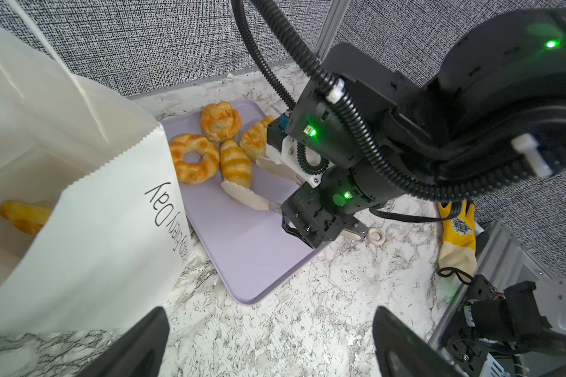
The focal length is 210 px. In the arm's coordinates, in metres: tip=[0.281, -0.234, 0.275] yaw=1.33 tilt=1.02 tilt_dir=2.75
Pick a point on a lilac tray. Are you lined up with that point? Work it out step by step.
Lilac tray: pixel (256, 254)
Where the gripper would land, going straight down: (222, 327)
Offset right in the image ≈ 0.048 m
Offset up in the image ≈ 0.105 m
Image right, in the arm's axes = (cos(yaw), sin(yaw)) = (cos(1.33), sin(1.33)) = (0.238, 0.971)
Image up, in the arm's axes = (-sin(yaw), cos(yaw)) = (-0.971, 0.238)
Move = offset right × image right + offset up × image up = 0.048 × (0.238, 0.971) + 0.105 × (-0.971, 0.238) = (-0.091, 0.072) m
New position = tip + move = (0.281, -0.234) + (-0.091, 0.072) = (0.190, -0.162) m
Length of the move = √((-0.091)² + 0.072²) = 0.116 m
Lined up (within 0.02 m)? 0.116 ≥ 0.02, so no
